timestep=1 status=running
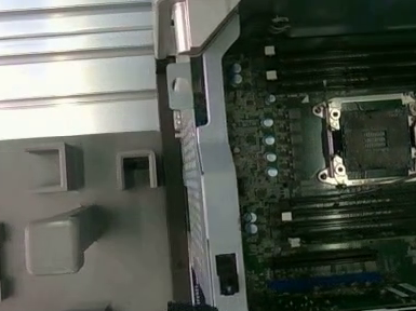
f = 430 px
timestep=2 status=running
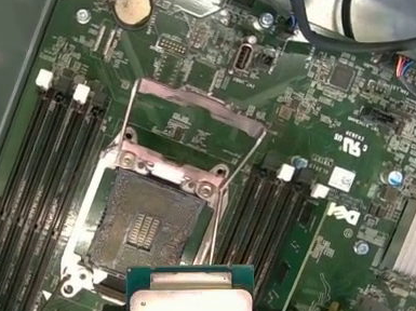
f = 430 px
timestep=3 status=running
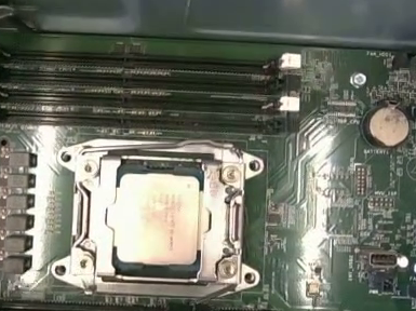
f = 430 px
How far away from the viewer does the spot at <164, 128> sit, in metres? 0.215
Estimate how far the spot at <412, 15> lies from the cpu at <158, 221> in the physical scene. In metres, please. 0.147
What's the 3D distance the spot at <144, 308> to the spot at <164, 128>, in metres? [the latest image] 0.091
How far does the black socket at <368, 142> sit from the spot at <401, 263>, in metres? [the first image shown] 0.107
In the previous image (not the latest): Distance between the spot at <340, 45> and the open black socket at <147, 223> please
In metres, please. 0.144
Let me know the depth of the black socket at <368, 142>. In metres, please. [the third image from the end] 0.375
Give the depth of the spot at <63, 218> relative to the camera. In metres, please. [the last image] 0.209
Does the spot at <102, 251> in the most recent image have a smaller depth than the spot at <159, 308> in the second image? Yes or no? no
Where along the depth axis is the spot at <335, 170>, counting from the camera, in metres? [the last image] 0.227
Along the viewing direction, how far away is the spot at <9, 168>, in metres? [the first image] 0.351
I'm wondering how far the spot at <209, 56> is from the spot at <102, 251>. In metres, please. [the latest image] 0.111
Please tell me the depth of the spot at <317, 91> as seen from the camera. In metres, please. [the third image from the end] 0.373
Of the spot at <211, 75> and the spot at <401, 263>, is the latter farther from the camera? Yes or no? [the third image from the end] yes
